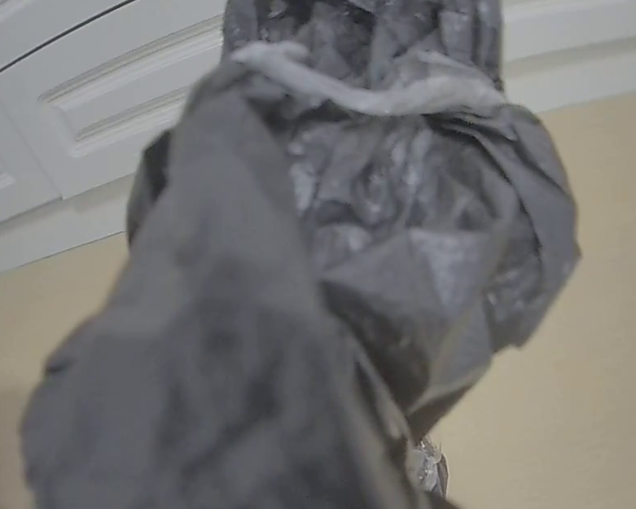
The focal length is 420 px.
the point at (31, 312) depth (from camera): 48.6 cm
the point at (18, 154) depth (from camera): 46.4 cm
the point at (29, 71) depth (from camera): 39.8 cm
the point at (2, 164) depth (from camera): 46.9 cm
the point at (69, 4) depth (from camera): 36.0 cm
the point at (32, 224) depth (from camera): 54.6 cm
